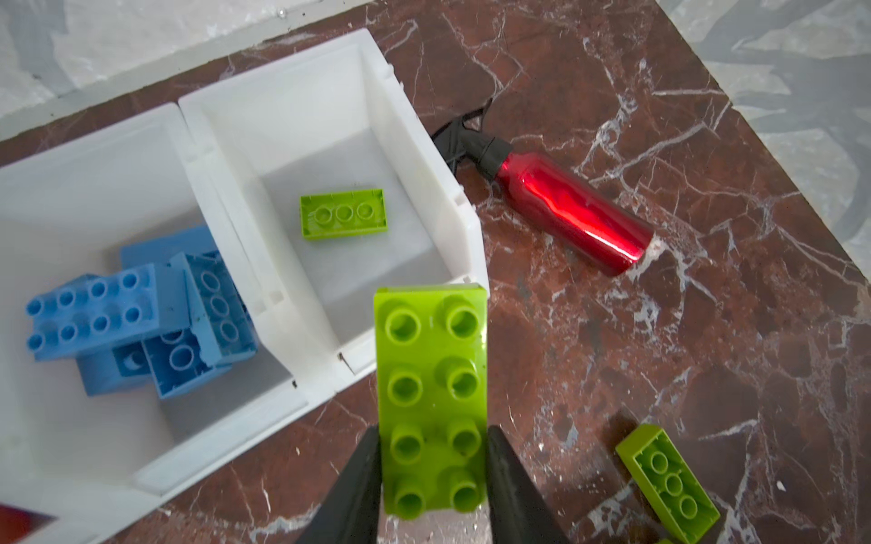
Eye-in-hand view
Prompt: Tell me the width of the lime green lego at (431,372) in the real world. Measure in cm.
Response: It's about 3.0cm across.

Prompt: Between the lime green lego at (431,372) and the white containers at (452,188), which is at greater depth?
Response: Looks like the white containers.

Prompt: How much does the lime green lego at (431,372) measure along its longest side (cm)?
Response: Somewhere around 5.9cm.

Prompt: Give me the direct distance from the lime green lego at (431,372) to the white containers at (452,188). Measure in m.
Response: My estimate is 0.120m.

